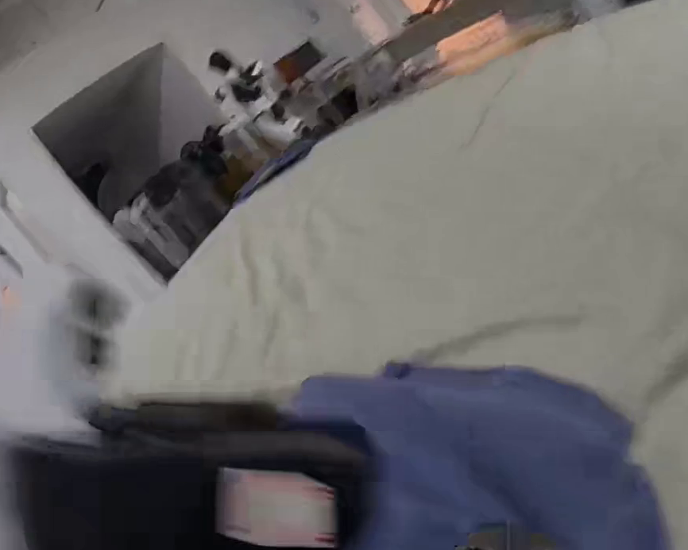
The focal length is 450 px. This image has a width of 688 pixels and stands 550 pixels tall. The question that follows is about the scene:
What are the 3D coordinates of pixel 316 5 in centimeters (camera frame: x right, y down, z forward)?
(-66.0, -377.7, 587.4)

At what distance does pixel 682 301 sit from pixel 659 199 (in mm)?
99

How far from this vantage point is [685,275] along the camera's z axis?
191 mm

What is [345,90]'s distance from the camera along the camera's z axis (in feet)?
18.840

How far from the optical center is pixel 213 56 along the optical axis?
3897 mm

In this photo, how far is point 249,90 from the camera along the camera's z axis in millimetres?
4002

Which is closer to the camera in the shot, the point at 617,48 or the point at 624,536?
the point at 624,536

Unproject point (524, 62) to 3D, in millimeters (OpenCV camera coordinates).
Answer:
(297, -398, 725)

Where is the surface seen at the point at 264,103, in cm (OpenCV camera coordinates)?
(-80.8, -156.7, 409.4)

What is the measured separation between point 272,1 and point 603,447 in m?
7.063

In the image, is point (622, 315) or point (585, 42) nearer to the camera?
point (622, 315)

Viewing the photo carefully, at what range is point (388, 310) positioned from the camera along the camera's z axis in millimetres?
366

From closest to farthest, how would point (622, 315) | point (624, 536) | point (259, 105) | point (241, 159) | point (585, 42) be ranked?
point (624, 536) < point (622, 315) < point (585, 42) < point (259, 105) < point (241, 159)

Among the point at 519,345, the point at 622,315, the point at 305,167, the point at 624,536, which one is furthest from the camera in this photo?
the point at 305,167

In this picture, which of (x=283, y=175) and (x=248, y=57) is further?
(x=248, y=57)

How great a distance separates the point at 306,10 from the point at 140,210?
369.0 cm

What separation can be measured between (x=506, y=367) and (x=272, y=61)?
20.748ft

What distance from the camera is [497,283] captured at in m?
0.297

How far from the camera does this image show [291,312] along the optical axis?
489mm

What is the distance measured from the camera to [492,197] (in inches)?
15.44

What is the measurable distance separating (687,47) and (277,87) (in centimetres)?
596.1

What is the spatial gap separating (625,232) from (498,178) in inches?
7.10

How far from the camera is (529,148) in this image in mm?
420
